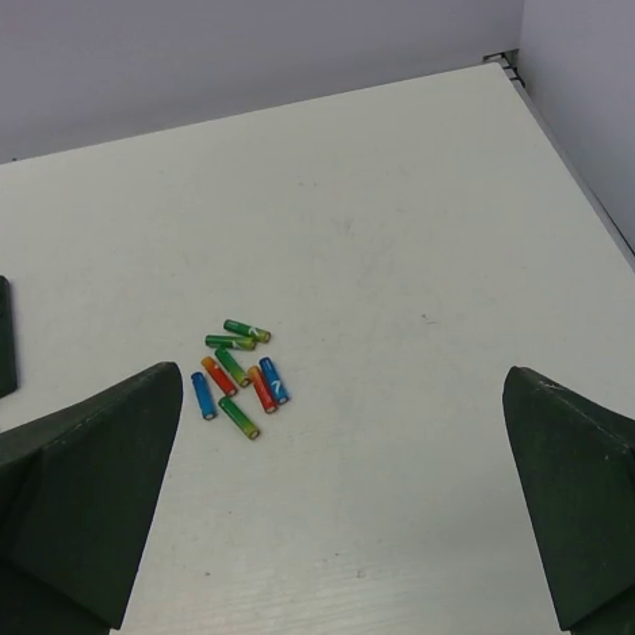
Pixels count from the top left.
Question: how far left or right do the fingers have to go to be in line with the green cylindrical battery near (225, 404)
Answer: 9.5 cm left.

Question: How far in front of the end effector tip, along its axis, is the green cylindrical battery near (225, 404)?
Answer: 13.0 cm more.

